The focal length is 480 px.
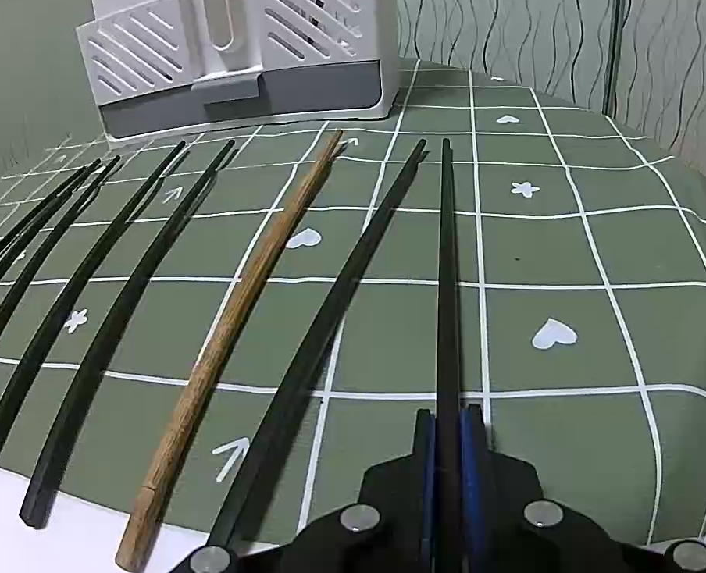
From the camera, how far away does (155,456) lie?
0.132 metres

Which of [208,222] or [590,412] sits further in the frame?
[208,222]

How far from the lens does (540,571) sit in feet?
0.210

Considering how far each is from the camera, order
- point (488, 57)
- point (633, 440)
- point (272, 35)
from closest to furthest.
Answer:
point (633, 440), point (272, 35), point (488, 57)

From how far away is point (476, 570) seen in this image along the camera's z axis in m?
0.067

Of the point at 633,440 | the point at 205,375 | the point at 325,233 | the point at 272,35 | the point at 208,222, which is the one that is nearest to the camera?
the point at 633,440

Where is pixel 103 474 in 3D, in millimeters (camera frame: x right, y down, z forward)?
(-82, 57, 130)

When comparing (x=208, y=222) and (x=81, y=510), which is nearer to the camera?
(x=81, y=510)

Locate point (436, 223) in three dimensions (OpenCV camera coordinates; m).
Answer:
(0.036, -0.027, 0.203)

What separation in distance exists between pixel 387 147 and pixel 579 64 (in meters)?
0.401

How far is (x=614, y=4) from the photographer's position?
43.5 cm

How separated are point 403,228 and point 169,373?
111mm

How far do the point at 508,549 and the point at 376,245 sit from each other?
0.141m

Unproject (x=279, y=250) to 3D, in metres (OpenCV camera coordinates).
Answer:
(-0.031, -0.015, 0.201)

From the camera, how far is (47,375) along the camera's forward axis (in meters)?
0.164

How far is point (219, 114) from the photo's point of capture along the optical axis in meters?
0.326

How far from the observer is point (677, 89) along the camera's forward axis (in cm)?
45.2

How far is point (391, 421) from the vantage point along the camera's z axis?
0.132m

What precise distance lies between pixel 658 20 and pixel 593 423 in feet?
1.773

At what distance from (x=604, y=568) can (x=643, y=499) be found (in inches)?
2.23

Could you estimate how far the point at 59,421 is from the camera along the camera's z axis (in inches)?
5.70

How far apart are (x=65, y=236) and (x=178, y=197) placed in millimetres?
77

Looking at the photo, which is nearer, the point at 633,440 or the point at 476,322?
the point at 633,440
